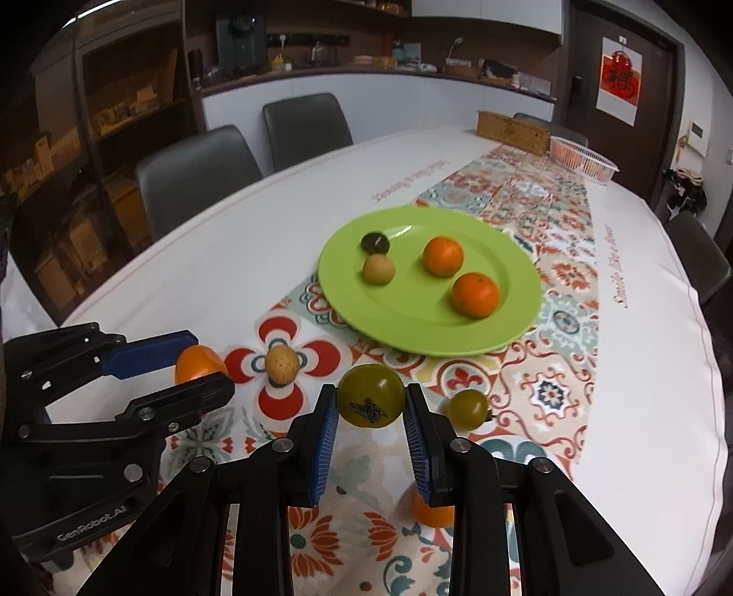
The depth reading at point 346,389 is 11.2 cm.
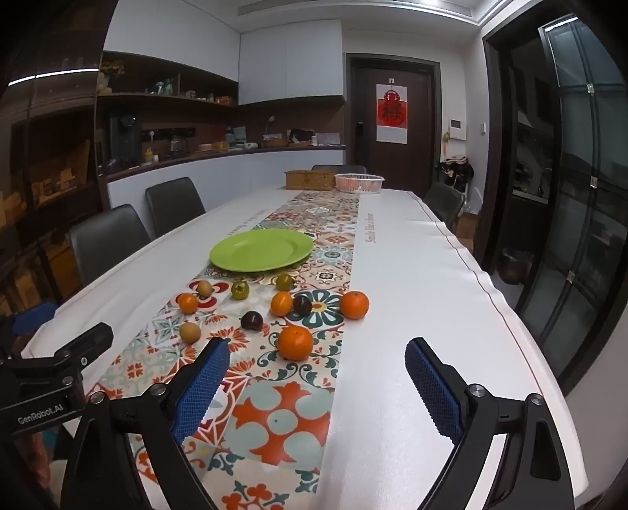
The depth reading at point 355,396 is 21.4 cm.
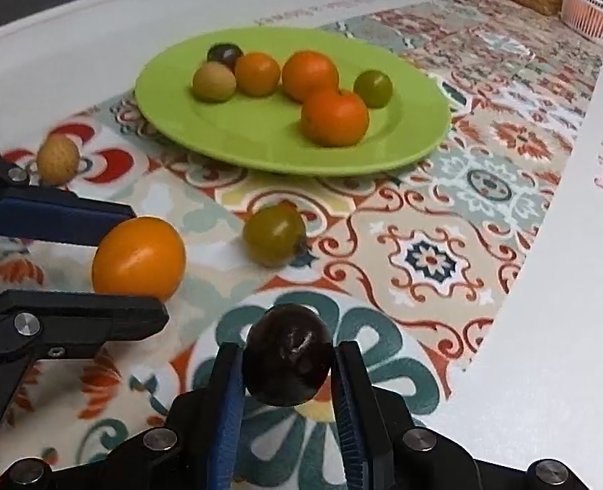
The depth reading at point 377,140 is 26.5 cm.
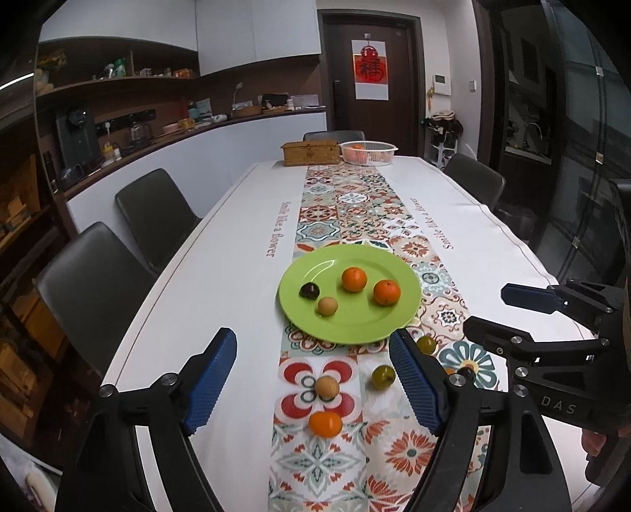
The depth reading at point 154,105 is 126.8 cm.
